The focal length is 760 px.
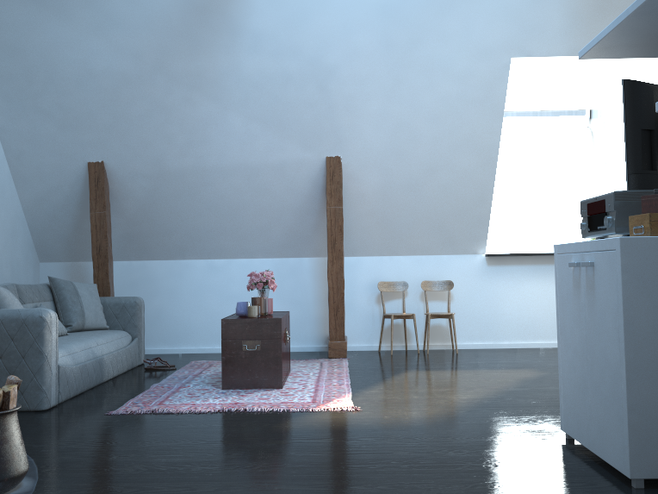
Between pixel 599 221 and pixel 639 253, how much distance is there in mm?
598

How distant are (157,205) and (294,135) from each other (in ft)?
5.12

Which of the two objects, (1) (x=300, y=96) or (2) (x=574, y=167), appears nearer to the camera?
(1) (x=300, y=96)

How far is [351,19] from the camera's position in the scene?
622 centimetres

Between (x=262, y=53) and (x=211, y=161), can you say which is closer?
(x=262, y=53)

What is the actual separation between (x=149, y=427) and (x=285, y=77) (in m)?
3.49

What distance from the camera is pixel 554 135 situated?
1373cm

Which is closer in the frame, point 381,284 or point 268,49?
point 268,49

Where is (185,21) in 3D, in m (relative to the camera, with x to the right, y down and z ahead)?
(-1.18, -1.85, 6.23)

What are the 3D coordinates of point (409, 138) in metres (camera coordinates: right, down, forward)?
(0.73, -0.99, 6.93)

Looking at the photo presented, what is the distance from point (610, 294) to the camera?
9.76ft

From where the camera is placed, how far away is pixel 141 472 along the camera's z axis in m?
3.17

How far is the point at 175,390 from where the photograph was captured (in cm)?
535

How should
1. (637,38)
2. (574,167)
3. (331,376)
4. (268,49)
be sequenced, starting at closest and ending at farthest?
(637,38) < (331,376) < (268,49) < (574,167)

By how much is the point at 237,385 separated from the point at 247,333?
1.21ft

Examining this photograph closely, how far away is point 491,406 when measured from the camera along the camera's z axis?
4.54 metres

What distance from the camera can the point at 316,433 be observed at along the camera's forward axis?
12.7ft

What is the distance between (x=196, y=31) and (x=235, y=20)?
0.34 meters

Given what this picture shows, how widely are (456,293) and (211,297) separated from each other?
2.49m

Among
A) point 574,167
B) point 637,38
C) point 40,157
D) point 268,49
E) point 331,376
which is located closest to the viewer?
point 637,38

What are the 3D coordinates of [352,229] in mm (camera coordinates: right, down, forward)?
(235, -172, 7588)

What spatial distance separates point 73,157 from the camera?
7042 mm

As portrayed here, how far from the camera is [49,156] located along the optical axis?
23.1 feet
